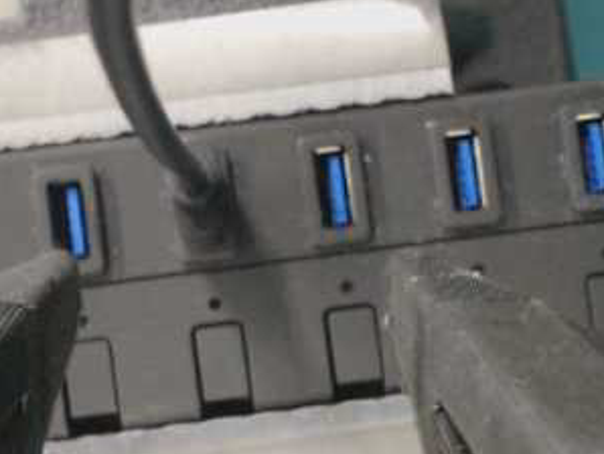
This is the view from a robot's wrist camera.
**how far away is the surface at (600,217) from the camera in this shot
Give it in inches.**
8.4 inches

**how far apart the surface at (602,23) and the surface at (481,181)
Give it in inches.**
3.0 inches

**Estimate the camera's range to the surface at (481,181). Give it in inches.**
8.3 inches

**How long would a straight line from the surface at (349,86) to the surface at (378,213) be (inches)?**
0.8 inches

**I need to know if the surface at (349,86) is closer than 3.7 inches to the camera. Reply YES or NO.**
NO

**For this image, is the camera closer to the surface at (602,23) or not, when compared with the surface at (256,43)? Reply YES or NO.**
NO

